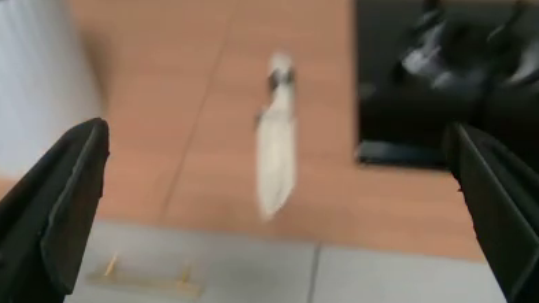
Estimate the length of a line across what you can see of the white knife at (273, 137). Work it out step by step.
Physical size ≈ 4.2 cm
Endpoints: (258, 137), (295, 137)
Size in the image = 295 - 258 = 37 px
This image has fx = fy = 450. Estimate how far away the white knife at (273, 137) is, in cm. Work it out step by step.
Distance = focal length * physical size / size in the image = 450 * 4.2 / 37 = 51.1 cm
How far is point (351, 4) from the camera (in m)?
0.751
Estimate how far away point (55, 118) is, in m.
0.462
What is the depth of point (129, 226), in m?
0.449
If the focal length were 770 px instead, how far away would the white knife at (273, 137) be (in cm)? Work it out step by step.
Distance = focal length * physical size / size in the image = 770 * 4.2 / 37 = 87.4 cm
